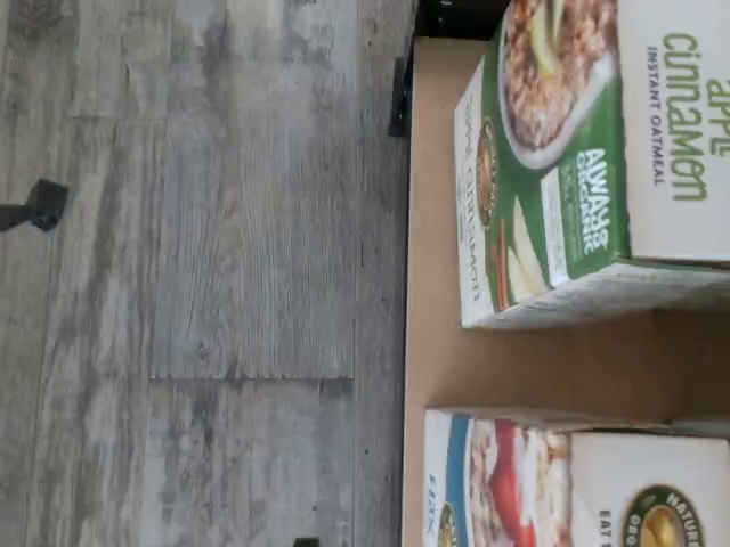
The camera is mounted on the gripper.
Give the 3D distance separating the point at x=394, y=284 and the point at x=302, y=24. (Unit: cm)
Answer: 19.9 cm.
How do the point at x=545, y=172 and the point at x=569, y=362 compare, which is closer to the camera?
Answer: The point at x=545, y=172.
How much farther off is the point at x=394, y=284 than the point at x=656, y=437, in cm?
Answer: 28.7 cm.
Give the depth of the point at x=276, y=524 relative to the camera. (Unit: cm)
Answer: 43.5 cm.
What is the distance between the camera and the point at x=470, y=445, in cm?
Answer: 25.9 cm.
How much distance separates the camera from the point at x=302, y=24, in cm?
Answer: 49.4 cm.
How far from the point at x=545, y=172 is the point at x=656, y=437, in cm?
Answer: 9.5 cm.
